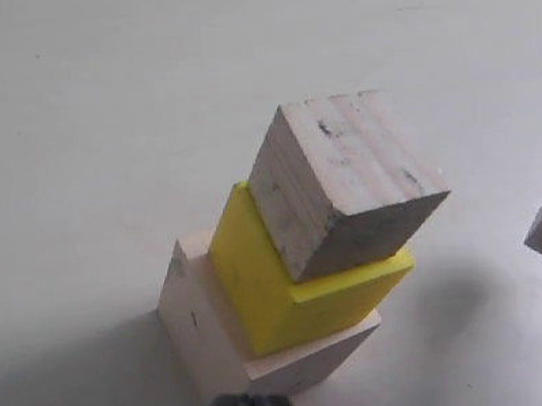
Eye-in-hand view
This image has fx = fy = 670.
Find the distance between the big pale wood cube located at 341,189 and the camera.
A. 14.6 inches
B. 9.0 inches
B
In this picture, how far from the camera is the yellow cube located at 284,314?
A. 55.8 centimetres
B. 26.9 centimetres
B
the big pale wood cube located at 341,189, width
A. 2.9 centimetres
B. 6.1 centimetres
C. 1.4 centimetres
B
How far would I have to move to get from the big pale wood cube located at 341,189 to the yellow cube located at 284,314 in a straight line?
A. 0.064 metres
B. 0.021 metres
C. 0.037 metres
A
